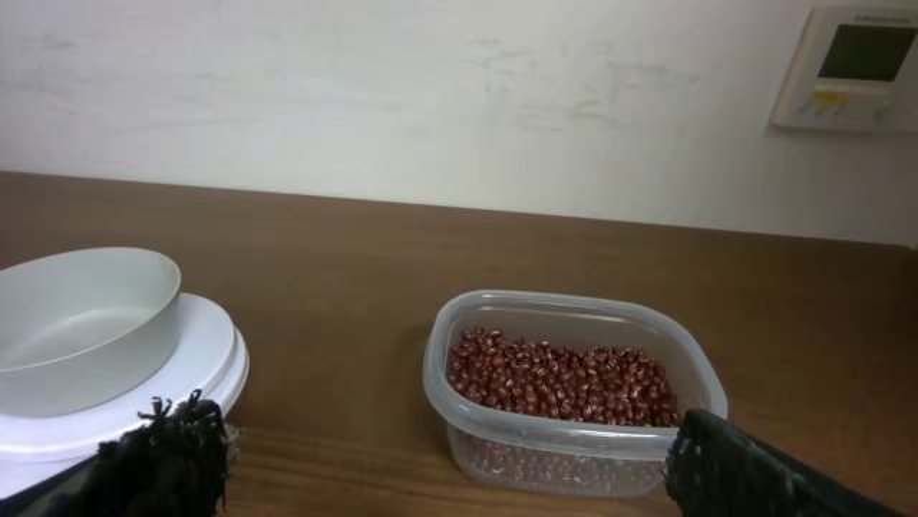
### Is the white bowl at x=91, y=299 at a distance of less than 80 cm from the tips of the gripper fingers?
yes

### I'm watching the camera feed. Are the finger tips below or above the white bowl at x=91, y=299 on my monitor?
below

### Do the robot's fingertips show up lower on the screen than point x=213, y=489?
no

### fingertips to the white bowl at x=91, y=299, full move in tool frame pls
left by 25.0 cm; down by 8.6 cm; forward by 20.2 cm

